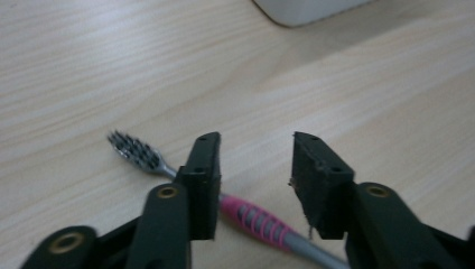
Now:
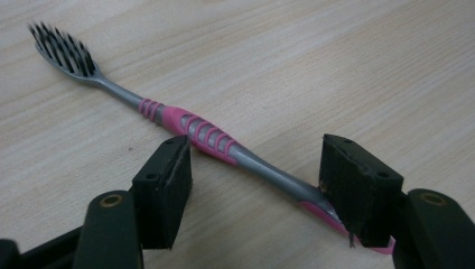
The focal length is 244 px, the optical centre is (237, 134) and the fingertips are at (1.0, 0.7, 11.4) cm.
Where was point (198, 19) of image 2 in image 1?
[252, 105]
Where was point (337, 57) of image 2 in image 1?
[373, 137]
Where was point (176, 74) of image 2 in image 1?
[234, 153]
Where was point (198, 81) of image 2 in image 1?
[253, 159]
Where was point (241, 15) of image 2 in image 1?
[287, 101]
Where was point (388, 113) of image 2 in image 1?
[426, 189]
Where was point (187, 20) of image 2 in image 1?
[243, 106]
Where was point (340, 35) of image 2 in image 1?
[372, 117]
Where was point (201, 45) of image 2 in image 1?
[255, 127]
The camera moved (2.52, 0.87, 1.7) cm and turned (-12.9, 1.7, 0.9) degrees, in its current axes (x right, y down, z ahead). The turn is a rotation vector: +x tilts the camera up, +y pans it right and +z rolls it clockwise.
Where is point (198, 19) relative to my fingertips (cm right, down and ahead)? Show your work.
Match in image 1: (252, 105)
Lens distortion: small
Without the rotation = (252, 105) rotated by (12.9, -1.7, -0.9) degrees = (244, 47)
Disparity in x = 244 - 198 = 46 px
Pixels from centre = 244 - 237 = 7 px
Depth = (focal length × move right - pixels from centre × move ahead) / disparity = (244 × 2.52 - 7 × 1.7) / 46 = (614.88 - 11.9) / 46 = 602.98 / 46 = 13.1 cm
Right of the camera = (x - centre x) × depth / focal length = (198 - 237) × 13.1 / 244 = -2.1 cm
Down from the camera = (y - centre y) × depth / focal length = (19 - 134) × 13.1 / 244 = -6.2 cm
Offset = (right, down, depth) - fingertips = (-2.1, -6.2, 13.1) - (1.0, 0.7, 11.4) = (-3.1, -6.9, 1.7) cm
Between the fingers? no
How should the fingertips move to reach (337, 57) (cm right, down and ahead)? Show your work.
Match in image 1: (373, 137)
Lens distortion: small
Without the rotation = (373, 137) rotated by (12.9, -1.7, -0.9) degrees = (366, 80)
Disparity in x = 366 - 337 = 29 px
Pixels from centre = 366 - 237 = 129 px
Depth = (focal length × move right - pixels from centre × move ahead) / disparity = (244 × 2.52 - 129 × 1.7) / 29 = (614.88 - 219.3) / 29 = 395.58 / 29 = 13.6 cm
Right of the camera = (x - centre x) × depth / focal length = (337 - 237) × 13.6 / 244 = 5.6 cm
Down from the camera = (y - centre y) × depth / focal length = (57 - 134) × 13.6 / 244 = -4.3 cm
Offset = (right, down, depth) - fingertips = (5.6, -4.3, 13.6) - (1.0, 0.7, 11.4) = (4.6, -5.0, 2.2) cm
Between the fingers? no
